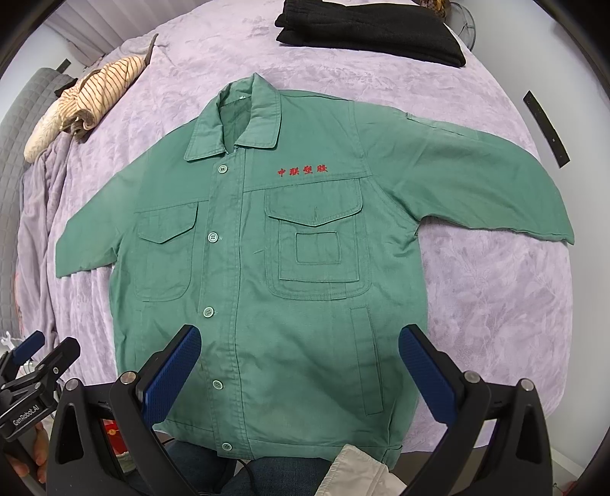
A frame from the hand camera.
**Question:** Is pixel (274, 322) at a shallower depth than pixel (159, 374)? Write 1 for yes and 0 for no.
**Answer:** 0

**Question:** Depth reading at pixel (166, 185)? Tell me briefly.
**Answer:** Pixel (166, 185) sits 365 millimeters from the camera.

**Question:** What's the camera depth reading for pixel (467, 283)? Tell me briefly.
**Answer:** The distance from the camera to pixel (467, 283) is 258 millimeters.

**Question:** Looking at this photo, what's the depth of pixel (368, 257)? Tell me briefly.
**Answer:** From the viewpoint of this photo, pixel (368, 257) is 292 millimeters away.

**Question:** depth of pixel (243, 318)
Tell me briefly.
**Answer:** The z-distance from the camera to pixel (243, 318) is 295 millimeters.

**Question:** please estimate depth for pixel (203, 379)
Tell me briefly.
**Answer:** The z-distance from the camera to pixel (203, 379) is 289 millimeters.

